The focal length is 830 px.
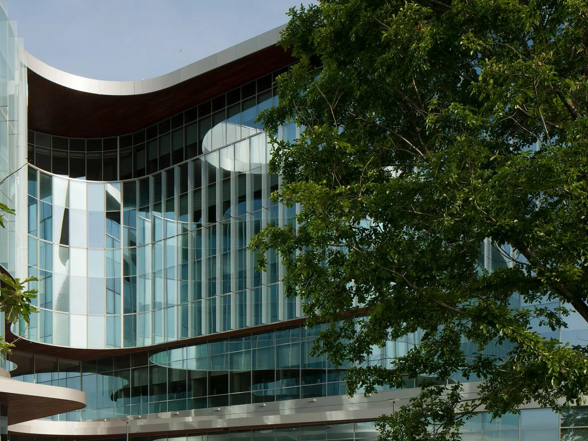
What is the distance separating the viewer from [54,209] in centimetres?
5084

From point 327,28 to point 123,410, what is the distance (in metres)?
41.8

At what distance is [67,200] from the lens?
5176 centimetres

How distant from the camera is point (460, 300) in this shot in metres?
14.3

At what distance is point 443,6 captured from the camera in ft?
52.8

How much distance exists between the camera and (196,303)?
1939 inches

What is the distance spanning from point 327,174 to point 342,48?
2.51 m

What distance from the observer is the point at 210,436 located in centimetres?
4964

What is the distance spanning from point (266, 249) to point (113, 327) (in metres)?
38.5

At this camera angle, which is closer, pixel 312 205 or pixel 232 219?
pixel 312 205

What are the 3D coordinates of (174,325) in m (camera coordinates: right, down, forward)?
(-7.27, 6.39, 50.10)

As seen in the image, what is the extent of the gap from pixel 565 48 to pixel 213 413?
38558mm

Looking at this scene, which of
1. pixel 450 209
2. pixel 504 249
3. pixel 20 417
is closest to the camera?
pixel 450 209

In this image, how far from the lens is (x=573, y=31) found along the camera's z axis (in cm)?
1325

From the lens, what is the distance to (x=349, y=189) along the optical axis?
49.6 ft

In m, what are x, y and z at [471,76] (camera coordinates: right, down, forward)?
(3.26, -2.66, 15.86)

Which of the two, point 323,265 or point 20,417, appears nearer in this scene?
point 323,265

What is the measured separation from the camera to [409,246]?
14.3 meters

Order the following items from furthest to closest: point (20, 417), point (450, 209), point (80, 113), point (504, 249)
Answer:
point (80, 113)
point (20, 417)
point (504, 249)
point (450, 209)

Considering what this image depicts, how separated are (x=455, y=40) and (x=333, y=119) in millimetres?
3121

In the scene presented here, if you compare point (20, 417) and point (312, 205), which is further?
point (20, 417)

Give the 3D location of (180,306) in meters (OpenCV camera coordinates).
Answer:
(-6.89, 5.20, 49.96)

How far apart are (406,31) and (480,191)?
11.2ft
